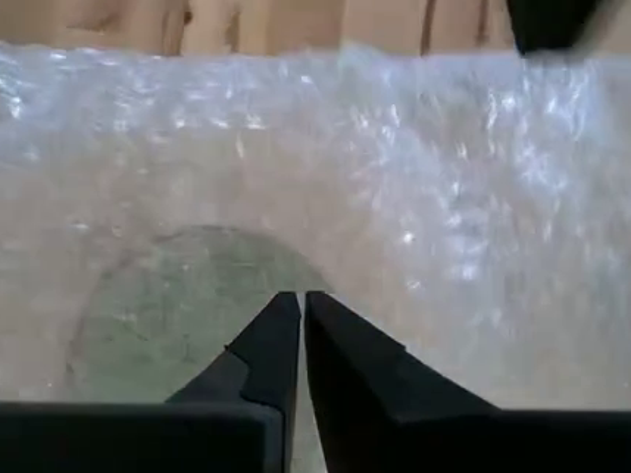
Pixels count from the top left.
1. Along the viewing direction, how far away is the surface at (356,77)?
28.6 centimeters
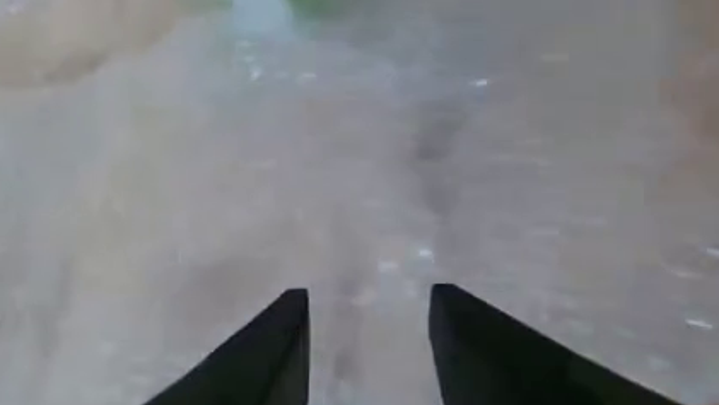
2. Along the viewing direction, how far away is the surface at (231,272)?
18.1 centimeters
